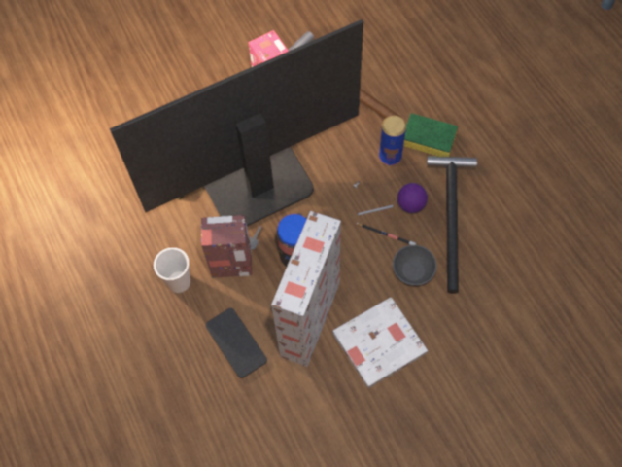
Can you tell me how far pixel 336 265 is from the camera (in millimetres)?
1710

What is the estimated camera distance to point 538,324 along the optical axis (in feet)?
5.894

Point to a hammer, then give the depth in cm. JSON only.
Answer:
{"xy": [452, 211], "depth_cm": 188.6}

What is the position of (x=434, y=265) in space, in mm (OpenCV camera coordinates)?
(264, 67, 1827)

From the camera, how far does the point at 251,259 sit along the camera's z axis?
1.859 metres

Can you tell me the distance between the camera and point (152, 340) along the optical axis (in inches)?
70.85

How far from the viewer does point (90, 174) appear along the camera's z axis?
197.5cm

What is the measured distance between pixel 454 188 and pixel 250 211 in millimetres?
458

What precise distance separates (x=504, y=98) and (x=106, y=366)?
1.098 metres

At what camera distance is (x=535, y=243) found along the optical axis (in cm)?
187.7

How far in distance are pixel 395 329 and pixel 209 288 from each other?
1.334ft

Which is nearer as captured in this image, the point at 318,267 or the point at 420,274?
the point at 318,267

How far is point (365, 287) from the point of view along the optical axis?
72.47 inches

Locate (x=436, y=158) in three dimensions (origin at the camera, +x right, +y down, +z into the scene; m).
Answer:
(0.285, -0.171, 1.945)

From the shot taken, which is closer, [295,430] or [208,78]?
[295,430]

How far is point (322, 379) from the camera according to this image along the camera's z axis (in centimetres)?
175.5

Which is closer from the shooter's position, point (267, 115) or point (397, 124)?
point (267, 115)

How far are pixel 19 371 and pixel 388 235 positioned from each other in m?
0.828
